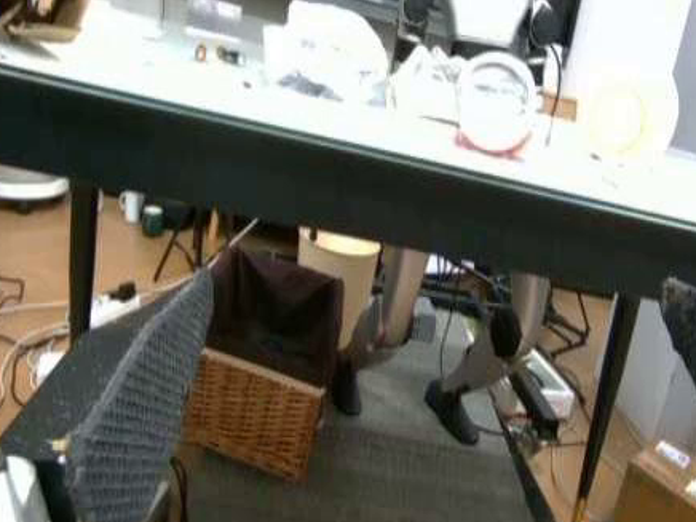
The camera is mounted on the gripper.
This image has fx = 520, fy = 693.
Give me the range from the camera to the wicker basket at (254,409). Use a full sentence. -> The wicker basket at (254,409) sits 1094 millimetres from the camera.
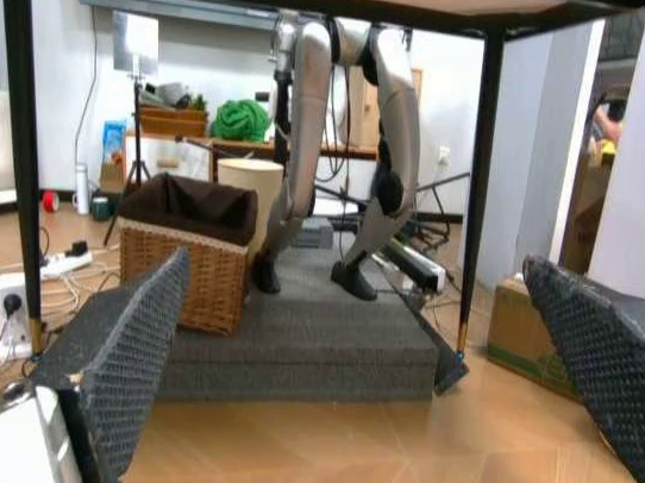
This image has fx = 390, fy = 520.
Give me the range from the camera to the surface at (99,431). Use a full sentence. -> The surface at (99,431) sits 70 millimetres from the camera.
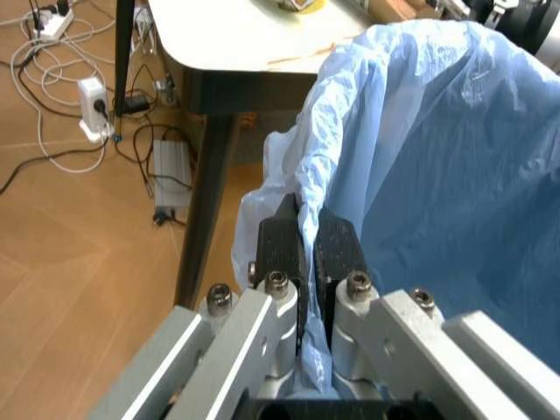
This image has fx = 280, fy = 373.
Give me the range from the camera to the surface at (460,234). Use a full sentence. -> The surface at (460,234) sits 209 millimetres from the camera.
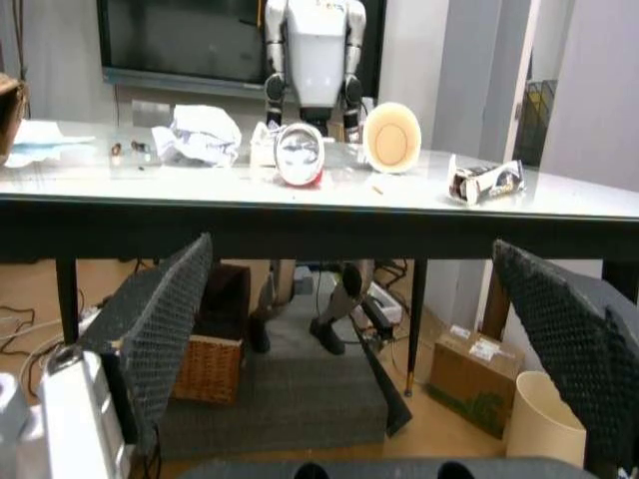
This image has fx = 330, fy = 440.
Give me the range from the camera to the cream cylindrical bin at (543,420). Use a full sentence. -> The cream cylindrical bin at (543,420) sits 936 millimetres from the camera.
